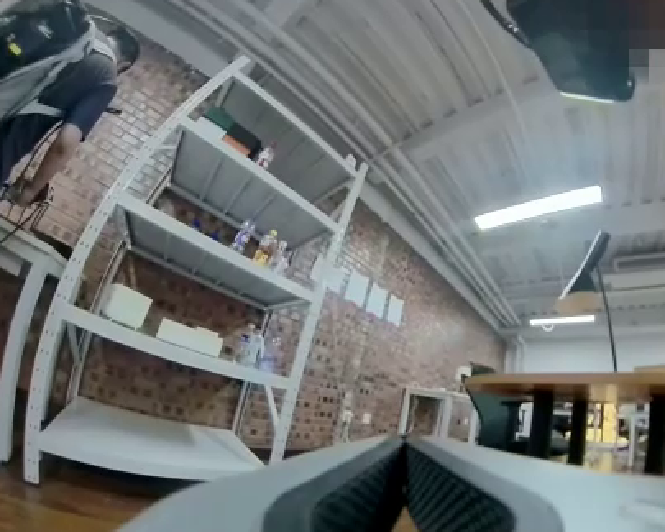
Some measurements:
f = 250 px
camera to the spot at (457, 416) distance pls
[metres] Roughly 2.260 m.
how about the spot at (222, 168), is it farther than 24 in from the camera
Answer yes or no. Yes.
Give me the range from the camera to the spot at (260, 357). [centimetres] Roughly 105.1 cm.
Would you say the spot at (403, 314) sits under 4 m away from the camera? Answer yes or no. Yes.
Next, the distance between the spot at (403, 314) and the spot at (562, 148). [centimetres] Roughly 210.8 cm.
